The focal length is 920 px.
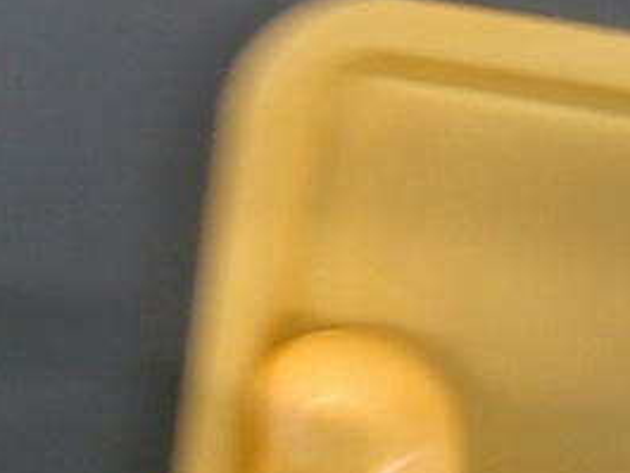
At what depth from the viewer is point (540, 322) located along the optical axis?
287 mm

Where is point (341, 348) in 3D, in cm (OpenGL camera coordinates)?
(0.7, -3.1, -26.0)

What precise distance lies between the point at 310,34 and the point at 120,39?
60 mm

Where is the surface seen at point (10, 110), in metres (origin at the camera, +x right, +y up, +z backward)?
(-0.091, 0.038, -0.270)

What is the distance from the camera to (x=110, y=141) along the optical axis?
0.273 m

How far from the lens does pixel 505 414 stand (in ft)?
0.971

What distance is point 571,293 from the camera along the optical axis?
285mm

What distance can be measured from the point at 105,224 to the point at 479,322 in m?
0.118

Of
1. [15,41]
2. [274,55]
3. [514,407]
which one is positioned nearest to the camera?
[274,55]

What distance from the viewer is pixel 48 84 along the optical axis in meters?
0.267

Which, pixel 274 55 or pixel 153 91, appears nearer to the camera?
pixel 274 55

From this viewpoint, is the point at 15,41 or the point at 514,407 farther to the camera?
the point at 514,407

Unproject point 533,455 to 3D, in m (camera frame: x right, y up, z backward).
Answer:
(0.070, -0.070, -0.300)

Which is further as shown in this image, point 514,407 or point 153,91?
point 514,407

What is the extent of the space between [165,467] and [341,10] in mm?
160

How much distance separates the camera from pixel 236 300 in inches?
10.25

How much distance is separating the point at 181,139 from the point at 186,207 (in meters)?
0.021

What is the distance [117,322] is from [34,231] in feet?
0.126

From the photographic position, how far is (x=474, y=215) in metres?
0.277

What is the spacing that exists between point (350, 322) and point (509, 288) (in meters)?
0.049

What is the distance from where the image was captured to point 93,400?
297mm

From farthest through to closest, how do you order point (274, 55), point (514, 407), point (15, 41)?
1. point (514, 407)
2. point (15, 41)
3. point (274, 55)

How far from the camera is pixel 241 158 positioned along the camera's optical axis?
24.8 centimetres
